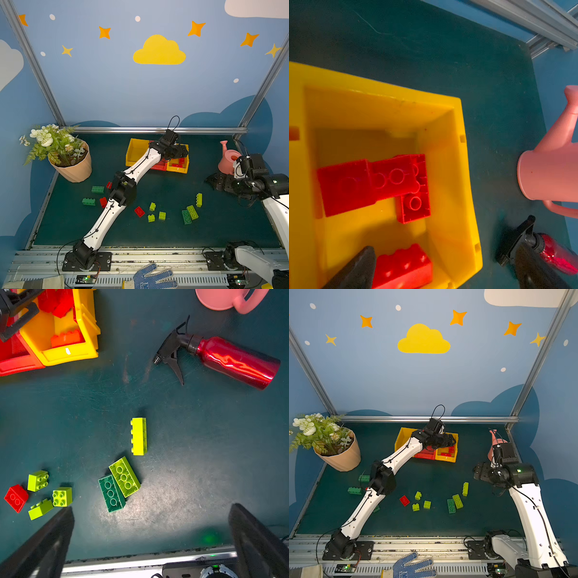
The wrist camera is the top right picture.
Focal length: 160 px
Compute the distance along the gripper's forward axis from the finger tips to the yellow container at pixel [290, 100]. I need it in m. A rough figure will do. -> Close to 0.02 meters.
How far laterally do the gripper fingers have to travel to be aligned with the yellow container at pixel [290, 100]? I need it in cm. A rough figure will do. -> Maybe 8 centimeters left.
